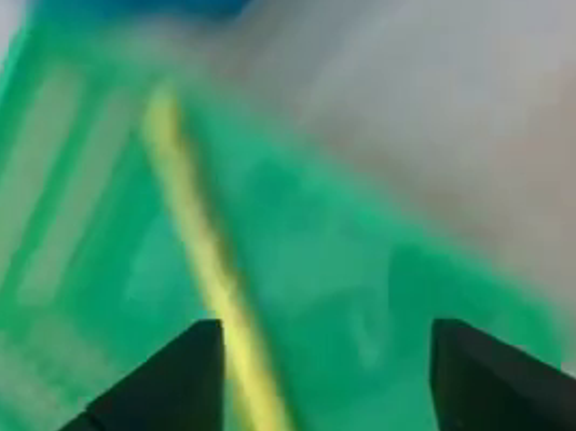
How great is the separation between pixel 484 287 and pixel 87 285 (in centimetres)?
13.7

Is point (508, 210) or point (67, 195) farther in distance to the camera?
point (67, 195)

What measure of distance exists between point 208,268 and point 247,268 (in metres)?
0.012

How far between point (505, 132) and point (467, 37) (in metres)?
0.028

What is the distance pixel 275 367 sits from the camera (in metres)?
0.221

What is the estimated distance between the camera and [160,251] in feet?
0.768

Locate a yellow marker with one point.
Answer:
(223, 313)

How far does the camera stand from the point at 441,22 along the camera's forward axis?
7.70 inches

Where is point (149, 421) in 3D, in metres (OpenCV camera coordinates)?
(-0.014, 0.021, 0.072)

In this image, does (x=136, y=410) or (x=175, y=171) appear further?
(x=175, y=171)

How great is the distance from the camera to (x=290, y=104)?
0.704ft

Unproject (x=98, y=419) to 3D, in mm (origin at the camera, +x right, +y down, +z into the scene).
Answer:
(-20, 22, 73)

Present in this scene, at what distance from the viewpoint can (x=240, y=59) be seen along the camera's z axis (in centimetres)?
22.0

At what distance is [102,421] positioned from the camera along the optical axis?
0.072m

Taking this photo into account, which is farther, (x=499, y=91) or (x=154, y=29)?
(x=154, y=29)

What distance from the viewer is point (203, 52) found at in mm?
224

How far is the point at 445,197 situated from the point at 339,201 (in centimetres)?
3.1

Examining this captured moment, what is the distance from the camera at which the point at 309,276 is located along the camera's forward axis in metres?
0.215
